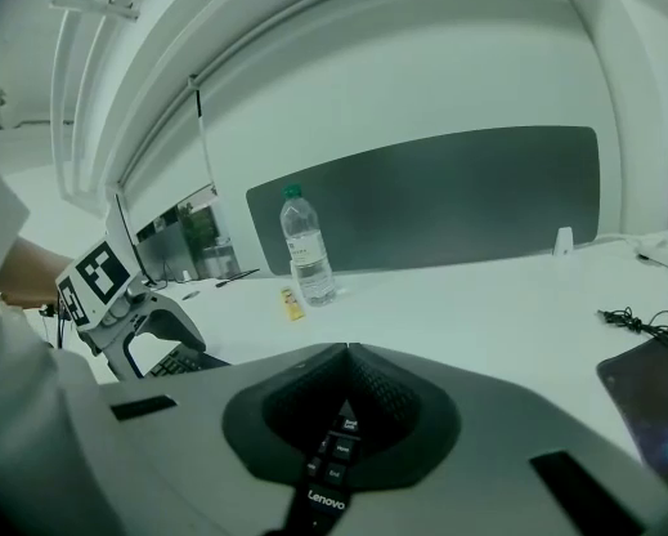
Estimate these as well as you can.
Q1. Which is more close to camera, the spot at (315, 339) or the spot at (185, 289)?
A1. spot at (315, 339)

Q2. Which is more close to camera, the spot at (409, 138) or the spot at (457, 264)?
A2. spot at (457, 264)

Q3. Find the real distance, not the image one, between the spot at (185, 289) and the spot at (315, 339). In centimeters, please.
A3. 68

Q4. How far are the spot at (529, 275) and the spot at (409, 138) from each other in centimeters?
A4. 47

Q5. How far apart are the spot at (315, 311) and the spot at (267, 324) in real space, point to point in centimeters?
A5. 9

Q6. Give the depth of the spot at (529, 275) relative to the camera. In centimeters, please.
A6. 23

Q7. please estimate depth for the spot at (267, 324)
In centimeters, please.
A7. 34

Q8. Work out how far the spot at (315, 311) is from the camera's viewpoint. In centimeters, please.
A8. 34

